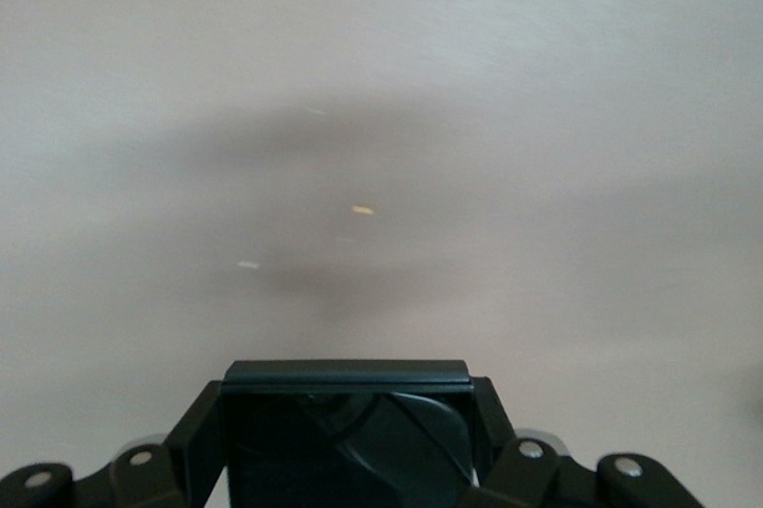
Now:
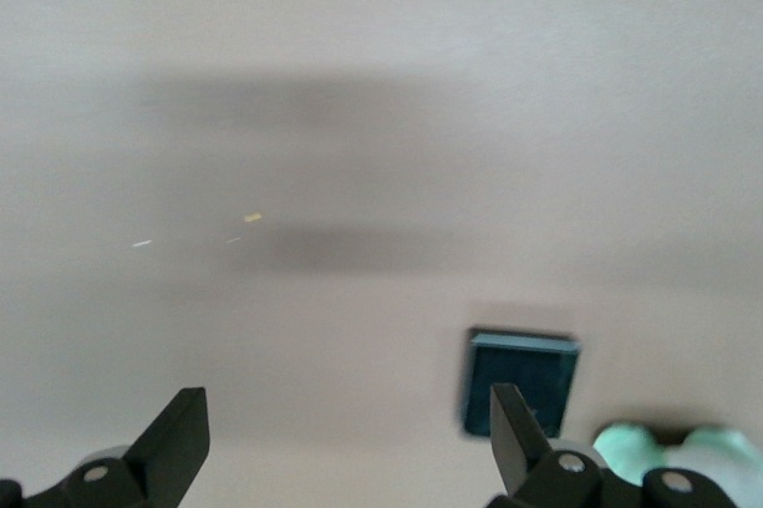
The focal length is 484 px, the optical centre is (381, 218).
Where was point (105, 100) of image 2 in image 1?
[193, 119]
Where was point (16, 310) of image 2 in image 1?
[138, 365]
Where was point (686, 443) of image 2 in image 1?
out of view
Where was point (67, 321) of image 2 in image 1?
[191, 366]
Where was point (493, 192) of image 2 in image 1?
[629, 122]
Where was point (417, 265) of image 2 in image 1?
[558, 223]
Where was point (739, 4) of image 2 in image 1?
out of view
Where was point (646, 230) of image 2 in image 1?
out of view
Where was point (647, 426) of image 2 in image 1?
out of view
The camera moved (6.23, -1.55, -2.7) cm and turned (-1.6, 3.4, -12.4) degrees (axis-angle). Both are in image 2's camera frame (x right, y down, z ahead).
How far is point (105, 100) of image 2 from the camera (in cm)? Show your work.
Same point in image 1: (193, 119)
Lens distortion: small
Without the rotation = (193, 119) rotated by (1.6, -3.4, 12.4) degrees = (186, 60)
Parallax in x = 186 - 105 = 81 px
Pixels from centre = 186 - 381 = -195 px
Depth = (focal length * move right - pixels from centre * move ahead) / parallax = (484 * 6.23 - (-195) * (-2.7)) / 81 = (3015.32 - 526.5) / 81 = 2488.82 / 81 = 30.7 cm
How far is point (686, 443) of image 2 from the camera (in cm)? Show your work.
Same point in image 1: out of view, so can't triangulate
Depth ≈ 33.2 cm
